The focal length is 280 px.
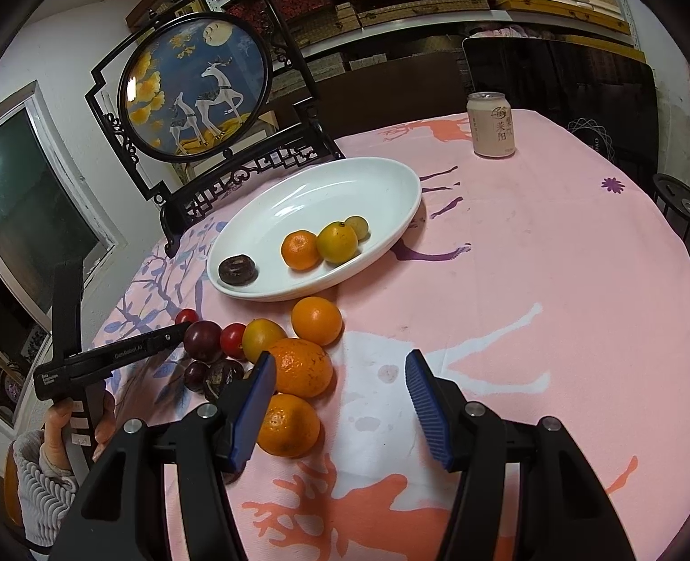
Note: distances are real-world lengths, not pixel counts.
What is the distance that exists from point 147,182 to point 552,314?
1624 millimetres

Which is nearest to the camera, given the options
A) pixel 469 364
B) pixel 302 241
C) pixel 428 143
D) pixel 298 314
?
pixel 469 364

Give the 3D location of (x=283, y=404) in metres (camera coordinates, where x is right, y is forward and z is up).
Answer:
(-0.035, 0.143, -0.071)

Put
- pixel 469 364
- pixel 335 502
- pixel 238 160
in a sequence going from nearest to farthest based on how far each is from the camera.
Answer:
1. pixel 335 502
2. pixel 469 364
3. pixel 238 160

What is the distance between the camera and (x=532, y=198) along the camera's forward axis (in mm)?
235

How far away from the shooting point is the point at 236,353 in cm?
20.8

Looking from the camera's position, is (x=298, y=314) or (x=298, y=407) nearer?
(x=298, y=407)

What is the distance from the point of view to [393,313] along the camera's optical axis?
206mm

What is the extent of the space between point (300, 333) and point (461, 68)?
1.139 m

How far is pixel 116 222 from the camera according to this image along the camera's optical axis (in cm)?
98.9

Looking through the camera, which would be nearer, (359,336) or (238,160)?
(359,336)

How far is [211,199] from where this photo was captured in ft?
1.659

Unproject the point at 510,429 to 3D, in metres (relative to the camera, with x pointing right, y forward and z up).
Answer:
(0.054, 0.068, -0.048)

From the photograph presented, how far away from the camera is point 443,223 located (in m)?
0.256

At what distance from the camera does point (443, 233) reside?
247 mm

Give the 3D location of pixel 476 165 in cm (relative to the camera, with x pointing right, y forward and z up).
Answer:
(17.5, 31.8, 15.4)

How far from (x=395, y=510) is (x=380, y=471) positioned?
0.026 metres

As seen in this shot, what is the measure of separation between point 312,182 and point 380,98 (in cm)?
84.2

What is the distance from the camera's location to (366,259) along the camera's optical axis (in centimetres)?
21.0

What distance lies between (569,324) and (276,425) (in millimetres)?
196

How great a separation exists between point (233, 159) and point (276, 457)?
19.61 inches

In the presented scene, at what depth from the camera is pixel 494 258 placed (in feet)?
0.667
